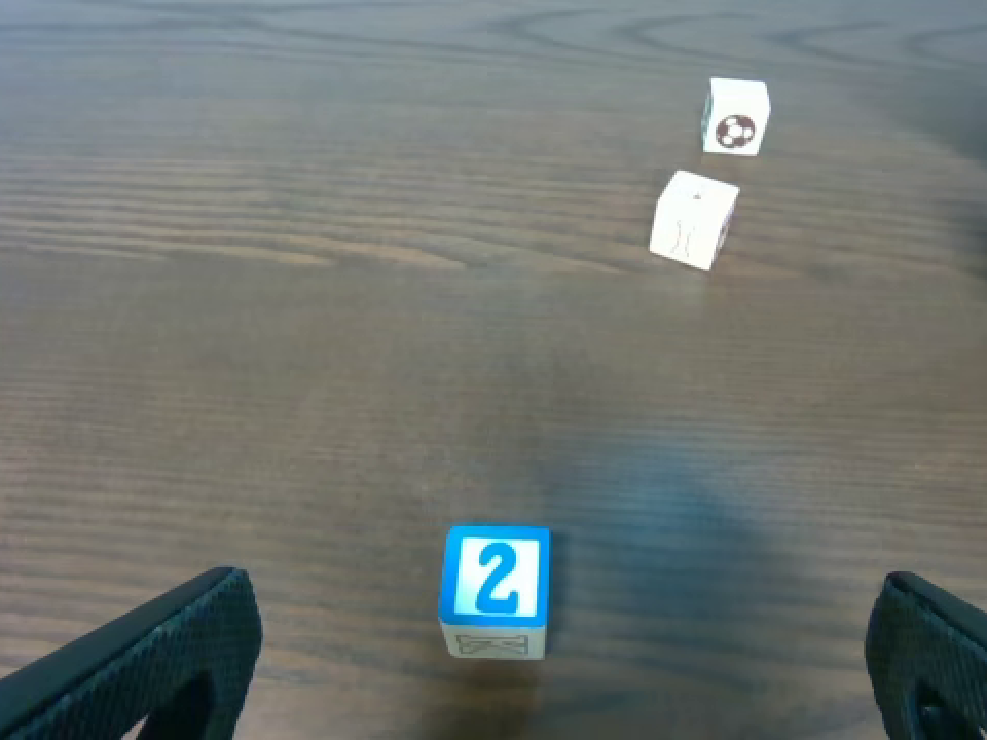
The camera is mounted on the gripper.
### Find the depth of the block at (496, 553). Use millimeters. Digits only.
190

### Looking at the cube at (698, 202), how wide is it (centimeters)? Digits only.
3.3

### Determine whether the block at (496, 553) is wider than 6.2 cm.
No.

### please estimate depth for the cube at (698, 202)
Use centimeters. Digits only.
29.7

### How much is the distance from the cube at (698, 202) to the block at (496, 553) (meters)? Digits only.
0.184

